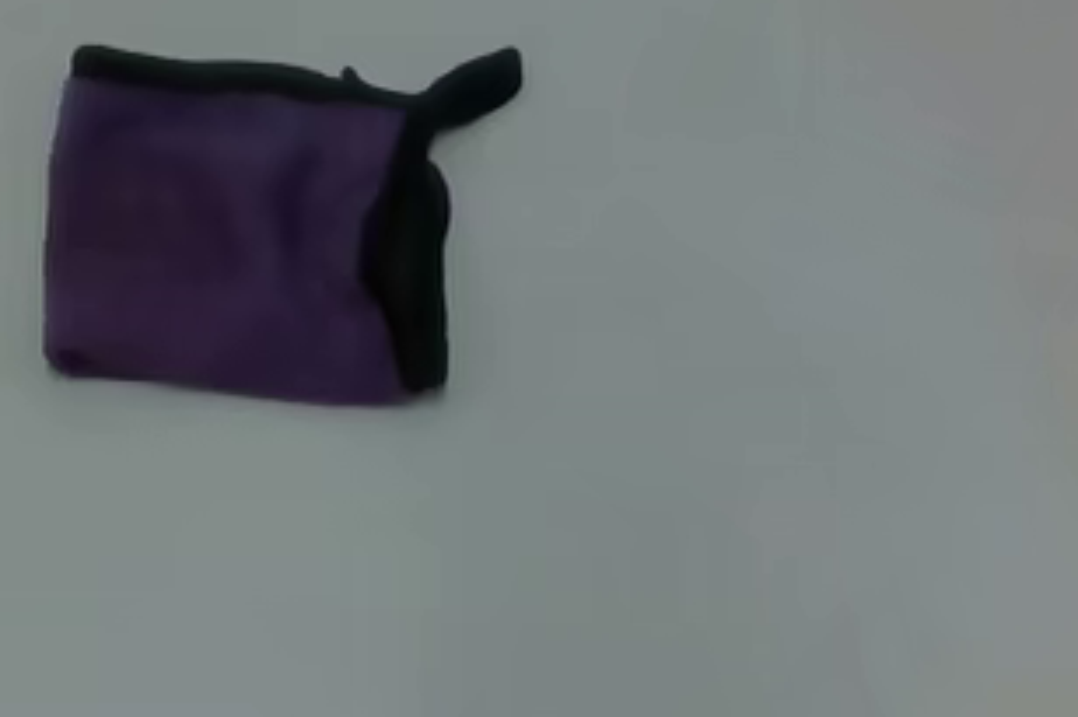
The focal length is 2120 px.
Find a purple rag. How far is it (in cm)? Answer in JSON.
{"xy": [246, 211], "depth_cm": 60.6}
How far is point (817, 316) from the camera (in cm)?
60.2
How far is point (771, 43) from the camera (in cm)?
65.4
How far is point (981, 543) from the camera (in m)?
0.564
